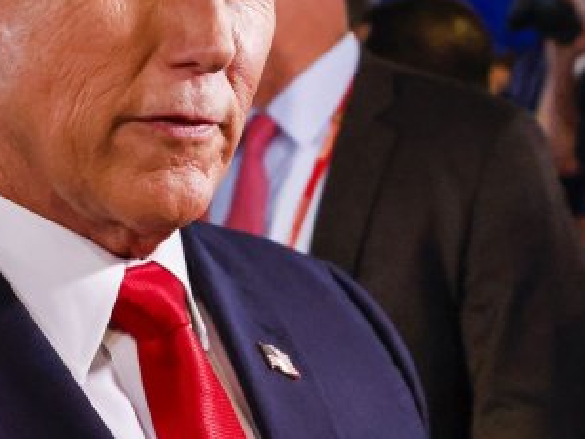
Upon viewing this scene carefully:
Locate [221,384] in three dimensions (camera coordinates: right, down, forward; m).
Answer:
(-0.05, 0.12, 1.33)

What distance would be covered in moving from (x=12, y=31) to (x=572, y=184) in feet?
13.9

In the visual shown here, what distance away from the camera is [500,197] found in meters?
2.57

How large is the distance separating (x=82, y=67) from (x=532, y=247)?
1.44 metres

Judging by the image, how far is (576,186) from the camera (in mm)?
5328

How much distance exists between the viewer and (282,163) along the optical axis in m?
2.68

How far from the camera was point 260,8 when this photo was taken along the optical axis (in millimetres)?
1293

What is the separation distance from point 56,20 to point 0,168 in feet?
0.40

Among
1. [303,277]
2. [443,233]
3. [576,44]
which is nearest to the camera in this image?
[303,277]

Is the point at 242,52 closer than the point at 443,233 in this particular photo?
Yes

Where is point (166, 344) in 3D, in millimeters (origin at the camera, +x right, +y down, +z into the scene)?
(-89, 89, 1279)

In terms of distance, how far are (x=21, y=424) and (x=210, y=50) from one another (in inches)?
11.1

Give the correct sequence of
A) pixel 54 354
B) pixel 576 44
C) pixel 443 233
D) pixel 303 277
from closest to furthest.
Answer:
pixel 54 354 < pixel 303 277 < pixel 443 233 < pixel 576 44

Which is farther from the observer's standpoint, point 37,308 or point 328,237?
point 328,237

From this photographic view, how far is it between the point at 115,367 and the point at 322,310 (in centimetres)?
26

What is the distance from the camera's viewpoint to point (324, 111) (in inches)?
105

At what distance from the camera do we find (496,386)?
256cm

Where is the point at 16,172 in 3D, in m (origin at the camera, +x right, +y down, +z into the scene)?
(-0.19, -0.03, 1.27)

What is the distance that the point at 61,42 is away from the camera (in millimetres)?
1224

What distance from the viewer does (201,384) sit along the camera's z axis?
127 centimetres

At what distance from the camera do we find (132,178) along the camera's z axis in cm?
123

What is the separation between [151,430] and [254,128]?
1462mm
